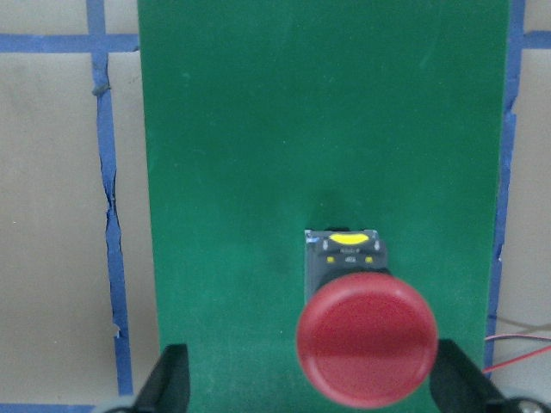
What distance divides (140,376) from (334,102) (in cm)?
21.9

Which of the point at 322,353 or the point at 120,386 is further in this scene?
the point at 120,386

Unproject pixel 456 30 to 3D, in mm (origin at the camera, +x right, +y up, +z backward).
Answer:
(73, 72, -162)

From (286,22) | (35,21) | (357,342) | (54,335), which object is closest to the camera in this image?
(357,342)

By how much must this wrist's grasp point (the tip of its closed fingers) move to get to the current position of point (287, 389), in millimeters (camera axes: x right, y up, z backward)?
(-7, -29, -29)

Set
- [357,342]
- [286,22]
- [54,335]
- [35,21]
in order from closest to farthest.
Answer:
[357,342] → [286,22] → [35,21] → [54,335]

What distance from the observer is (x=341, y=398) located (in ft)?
0.41

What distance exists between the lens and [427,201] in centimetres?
17.4

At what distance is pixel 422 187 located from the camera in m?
0.17

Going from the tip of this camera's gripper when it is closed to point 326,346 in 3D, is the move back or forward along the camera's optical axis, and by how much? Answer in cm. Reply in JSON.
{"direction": "back", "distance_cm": 3.5}

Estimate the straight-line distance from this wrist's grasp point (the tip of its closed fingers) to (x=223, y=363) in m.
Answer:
0.05

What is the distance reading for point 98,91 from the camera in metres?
0.24

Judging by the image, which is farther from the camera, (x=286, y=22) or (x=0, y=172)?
(x=0, y=172)

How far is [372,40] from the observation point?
16.3 centimetres

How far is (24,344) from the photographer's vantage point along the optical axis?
0.27 metres

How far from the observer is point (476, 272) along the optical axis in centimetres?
17.8

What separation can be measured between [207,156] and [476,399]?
12.8 cm

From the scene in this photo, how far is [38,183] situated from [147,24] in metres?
0.14

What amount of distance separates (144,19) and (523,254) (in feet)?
0.82

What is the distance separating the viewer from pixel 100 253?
0.25 metres

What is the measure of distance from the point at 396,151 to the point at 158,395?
128 mm

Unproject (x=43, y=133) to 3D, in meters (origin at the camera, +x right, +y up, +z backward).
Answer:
(-0.141, 0.044, -0.241)

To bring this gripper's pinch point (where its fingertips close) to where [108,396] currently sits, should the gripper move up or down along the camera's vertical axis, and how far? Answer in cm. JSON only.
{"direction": "down", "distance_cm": 7.1}

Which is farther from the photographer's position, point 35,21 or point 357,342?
point 35,21

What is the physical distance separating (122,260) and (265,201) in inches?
5.05

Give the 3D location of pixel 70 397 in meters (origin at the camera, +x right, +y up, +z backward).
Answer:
(-0.141, -0.130, -0.271)

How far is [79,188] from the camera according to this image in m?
0.25
